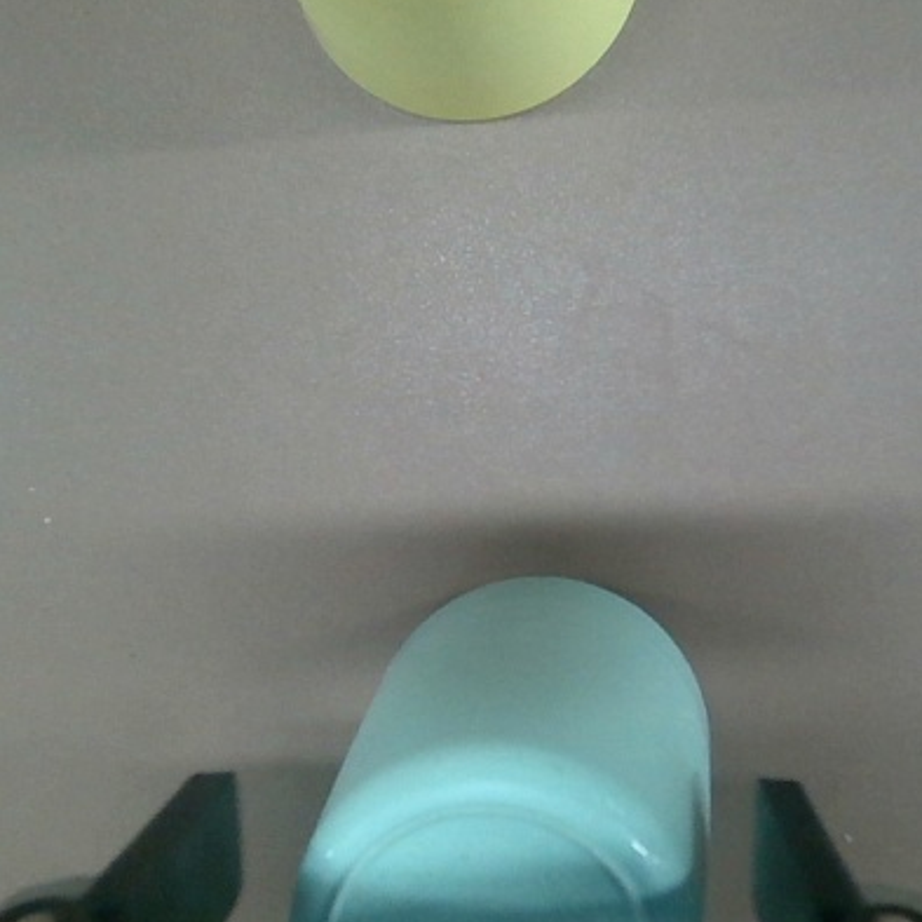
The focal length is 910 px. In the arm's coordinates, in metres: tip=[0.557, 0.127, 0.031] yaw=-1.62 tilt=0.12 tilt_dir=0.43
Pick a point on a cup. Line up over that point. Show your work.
Cup: at (514, 775)
Going straight down, the gripper lands at: (506, 805)
Gap right in the image: about 0.007 m
Gap up in the image: about 0.022 m
Image right, in the arm's axes = (cos(yaw), sin(yaw)) = (cos(-1.62), sin(-1.62)) = (-0.049, -0.999)
Image up, in the arm's axes = (-sin(yaw), cos(yaw)) = (0.999, -0.049)
Move = gap right * image right + gap up * image up = 0.007 * (-0.049, -0.999) + 0.022 * (0.999, -0.049) = (0.022, -0.008) m
Goal = tip + move = (0.557, 0.127) + (0.022, -0.008) = (0.579, 0.119) m
Length of the move = sqrt(0.022^2 + (-0.008)^2) = 0.023 m
Lined up before moving (within 0.02 m)? 0.023 >= 0.02, so no
